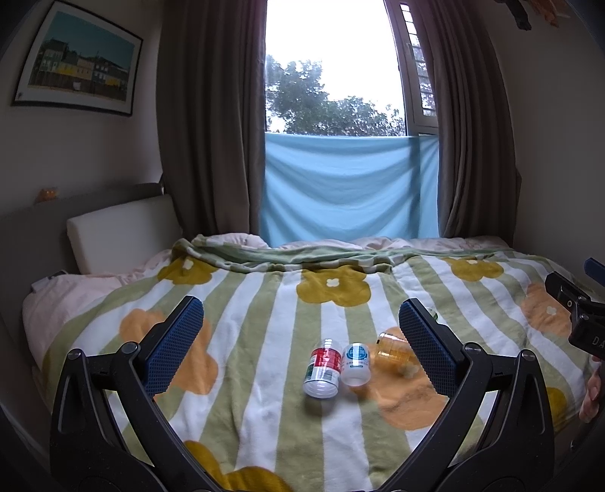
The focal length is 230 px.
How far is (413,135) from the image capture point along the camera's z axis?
3.977ft

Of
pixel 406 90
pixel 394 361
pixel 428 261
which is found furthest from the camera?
pixel 406 90

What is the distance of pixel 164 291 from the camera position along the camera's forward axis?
2.036 ft

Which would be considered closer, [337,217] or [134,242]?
[134,242]

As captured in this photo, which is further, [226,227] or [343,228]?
[343,228]

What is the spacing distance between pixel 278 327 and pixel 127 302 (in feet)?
1.393

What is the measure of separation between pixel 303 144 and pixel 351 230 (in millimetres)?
562

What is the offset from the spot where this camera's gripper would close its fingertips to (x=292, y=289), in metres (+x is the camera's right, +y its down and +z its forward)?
(-0.035, 0.150, 0.612)

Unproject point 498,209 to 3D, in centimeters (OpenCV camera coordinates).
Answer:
(120.2, -14.0, 106.4)

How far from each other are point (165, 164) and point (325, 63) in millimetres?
1117

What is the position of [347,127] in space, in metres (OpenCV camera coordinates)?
(0.256, -0.611, 1.254)

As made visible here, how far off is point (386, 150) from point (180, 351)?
1379 mm

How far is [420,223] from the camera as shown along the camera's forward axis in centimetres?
133.4

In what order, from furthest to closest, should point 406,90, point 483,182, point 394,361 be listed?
point 406,90, point 483,182, point 394,361

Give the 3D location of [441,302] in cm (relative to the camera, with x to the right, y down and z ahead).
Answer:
(41.6, 21.3, 59.2)

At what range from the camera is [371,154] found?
1.250 m

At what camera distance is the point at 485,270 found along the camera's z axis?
668 millimetres

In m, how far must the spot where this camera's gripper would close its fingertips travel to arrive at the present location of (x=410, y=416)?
0.381

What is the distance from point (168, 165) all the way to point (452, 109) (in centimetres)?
160.9

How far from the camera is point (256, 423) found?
295 mm

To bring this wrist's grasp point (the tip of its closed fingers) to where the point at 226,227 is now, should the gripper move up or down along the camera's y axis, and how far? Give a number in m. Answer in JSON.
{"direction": "up", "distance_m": 0.060}

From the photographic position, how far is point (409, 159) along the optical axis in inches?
48.90

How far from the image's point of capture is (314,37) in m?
1.099

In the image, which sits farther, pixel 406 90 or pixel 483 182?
pixel 406 90

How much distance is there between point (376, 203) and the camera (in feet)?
4.289

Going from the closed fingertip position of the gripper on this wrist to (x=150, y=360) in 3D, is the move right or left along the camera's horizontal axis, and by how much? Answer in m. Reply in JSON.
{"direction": "left", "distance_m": 0.055}

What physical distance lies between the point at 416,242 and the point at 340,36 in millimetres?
1346
